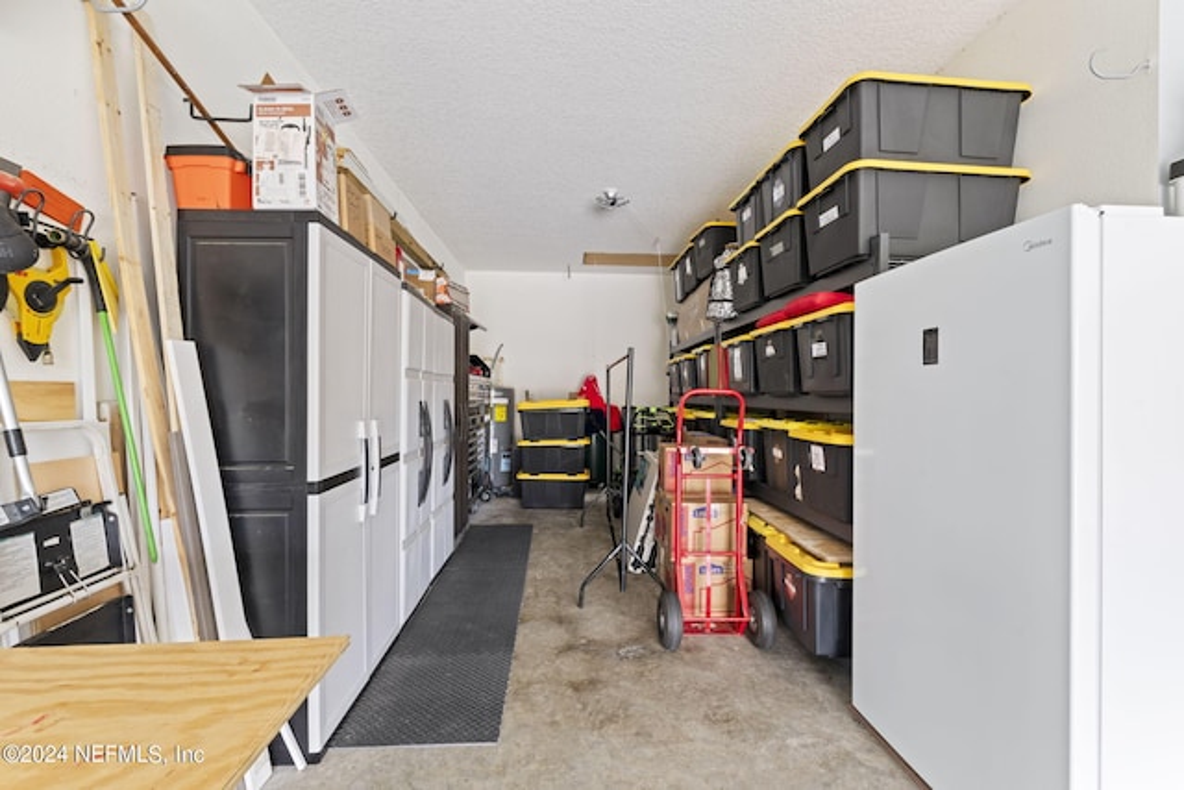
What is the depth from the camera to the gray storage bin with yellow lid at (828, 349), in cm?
195.9
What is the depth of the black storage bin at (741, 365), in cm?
286.7
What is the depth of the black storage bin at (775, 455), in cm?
245.5
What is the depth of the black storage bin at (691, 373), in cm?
418.8
